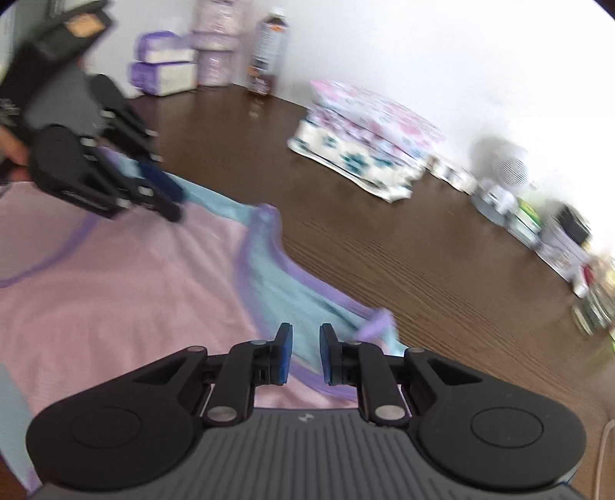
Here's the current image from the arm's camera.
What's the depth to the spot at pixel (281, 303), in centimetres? 20.3 centimetres
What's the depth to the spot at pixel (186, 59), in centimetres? 44.9 centimetres
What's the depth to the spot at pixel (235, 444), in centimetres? 4.6 centimetres
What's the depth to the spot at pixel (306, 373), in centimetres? 17.1 centimetres
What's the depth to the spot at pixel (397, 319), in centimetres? 22.2 centimetres
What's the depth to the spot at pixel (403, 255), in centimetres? 27.9 centimetres
